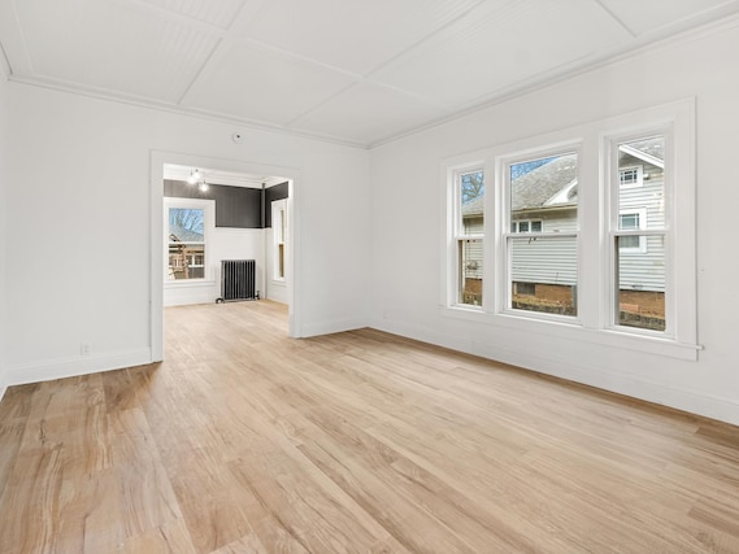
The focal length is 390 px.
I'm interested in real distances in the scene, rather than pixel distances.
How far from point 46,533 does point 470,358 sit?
3.47m

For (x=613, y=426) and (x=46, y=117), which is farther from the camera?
(x=46, y=117)

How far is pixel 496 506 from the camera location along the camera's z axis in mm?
1762

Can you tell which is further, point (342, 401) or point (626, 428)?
point (342, 401)

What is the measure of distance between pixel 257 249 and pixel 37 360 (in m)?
5.73

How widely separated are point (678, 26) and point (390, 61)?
1.98 metres

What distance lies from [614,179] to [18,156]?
505 cm

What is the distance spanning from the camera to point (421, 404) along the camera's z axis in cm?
294

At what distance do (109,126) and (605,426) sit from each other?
4875 mm

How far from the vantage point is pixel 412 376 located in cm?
357

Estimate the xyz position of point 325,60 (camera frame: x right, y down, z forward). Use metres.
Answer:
(-0.35, -1.72, 3.09)

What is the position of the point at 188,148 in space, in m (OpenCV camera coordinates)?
(-1.94, -1.39, 4.21)

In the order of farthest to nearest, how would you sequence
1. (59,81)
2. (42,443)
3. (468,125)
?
(468,125)
(59,81)
(42,443)

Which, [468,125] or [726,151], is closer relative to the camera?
[726,151]

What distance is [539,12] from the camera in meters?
2.46

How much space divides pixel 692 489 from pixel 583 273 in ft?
6.04

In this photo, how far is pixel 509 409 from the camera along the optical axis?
2.83 m

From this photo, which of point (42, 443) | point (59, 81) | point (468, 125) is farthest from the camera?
point (468, 125)

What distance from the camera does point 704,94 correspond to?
264cm

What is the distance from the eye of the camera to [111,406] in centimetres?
291

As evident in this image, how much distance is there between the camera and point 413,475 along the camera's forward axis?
2.01 m

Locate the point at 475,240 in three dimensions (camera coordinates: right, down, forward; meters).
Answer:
(1.21, -0.41, 4.41)

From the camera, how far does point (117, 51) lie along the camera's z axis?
9.66 feet
